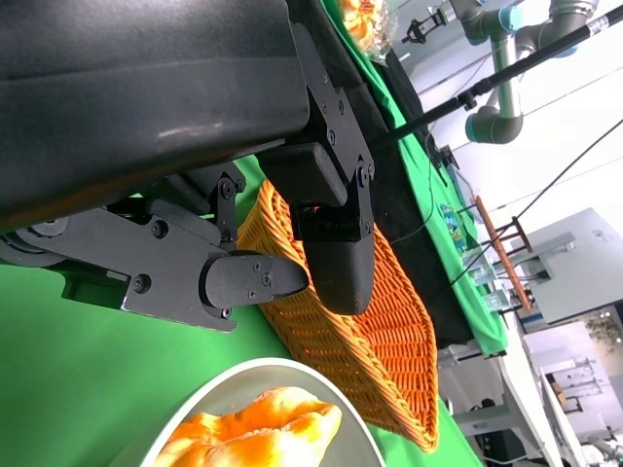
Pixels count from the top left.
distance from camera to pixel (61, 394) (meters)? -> About 0.191 m.
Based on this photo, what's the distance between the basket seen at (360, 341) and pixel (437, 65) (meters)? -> About 1.617 m.
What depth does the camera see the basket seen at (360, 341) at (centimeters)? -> About 30.0 cm.
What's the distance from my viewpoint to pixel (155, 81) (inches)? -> About 2.6 in.
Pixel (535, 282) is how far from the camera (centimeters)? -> About 135.5 cm.
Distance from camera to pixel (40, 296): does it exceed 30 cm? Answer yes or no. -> No.
